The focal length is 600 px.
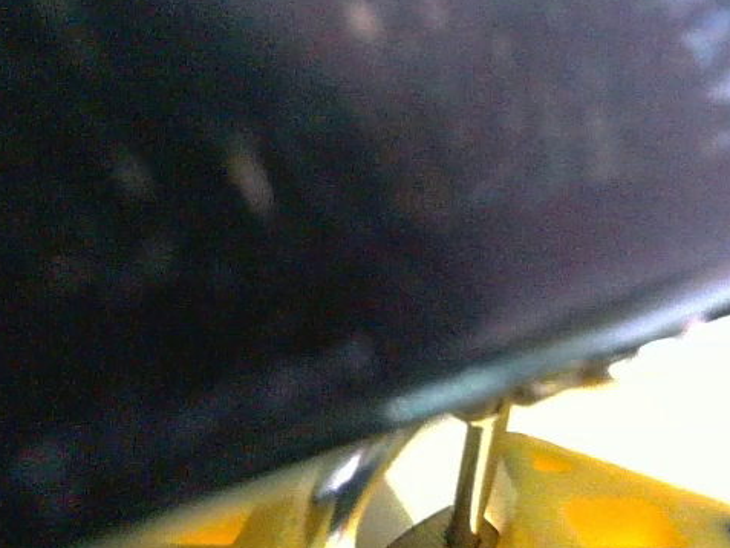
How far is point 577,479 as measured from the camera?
7.3cm

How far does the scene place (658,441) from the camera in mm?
133

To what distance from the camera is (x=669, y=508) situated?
6.6 centimetres

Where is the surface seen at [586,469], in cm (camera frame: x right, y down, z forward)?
(2.8, 2.5, 7.6)

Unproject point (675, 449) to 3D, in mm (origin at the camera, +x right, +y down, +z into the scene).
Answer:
(71, 40, 135)

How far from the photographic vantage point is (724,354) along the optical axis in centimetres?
14.7

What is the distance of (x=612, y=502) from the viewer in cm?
7.0

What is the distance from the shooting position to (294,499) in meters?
0.072

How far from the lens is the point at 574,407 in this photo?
12.4cm

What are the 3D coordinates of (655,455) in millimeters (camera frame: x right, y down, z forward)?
(65, 40, 132)

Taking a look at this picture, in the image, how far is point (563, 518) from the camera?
0.067m

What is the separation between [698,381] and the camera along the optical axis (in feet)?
0.464
